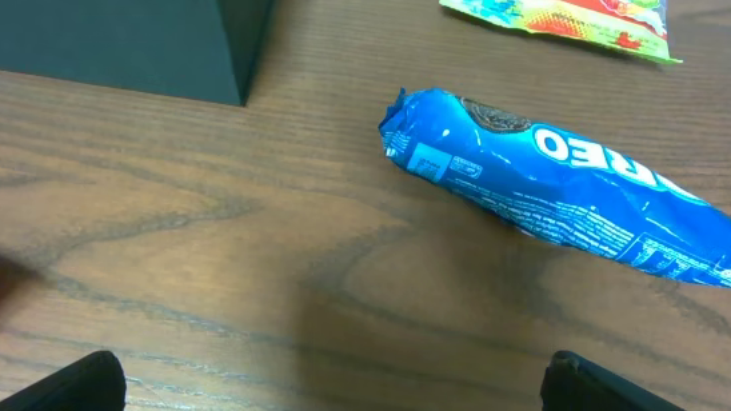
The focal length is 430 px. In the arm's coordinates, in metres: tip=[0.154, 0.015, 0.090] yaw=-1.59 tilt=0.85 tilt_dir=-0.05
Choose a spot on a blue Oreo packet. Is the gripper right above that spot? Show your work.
Blue Oreo packet: pixel (570, 190)
Going straight down, the gripper lands at: (321, 402)
Gap right in the picture ~ 0.108 m
Gap up in the picture ~ 0.087 m
Picture right, in the arm's axes = (cos(yaw), sin(yaw)) = (cos(-1.59), sin(-1.59)) = (-0.019, -1.000)
Picture up, in the arm's axes = (-sin(yaw), cos(yaw)) = (1.000, -0.019)
Move = gap right * picture right + gap up * picture up = 0.108 * (-0.019, -1.000) + 0.087 * (1.000, -0.019) = (0.085, -0.110) m
Goal = tip + move = (0.154, 0.015) + (0.085, -0.110) = (0.239, -0.095) m
Length of the move = sqrt(0.085**2 + (-0.110)**2) = 0.139 m
Lined up (within 0.02 m)? 0.139 >= 0.02, so no
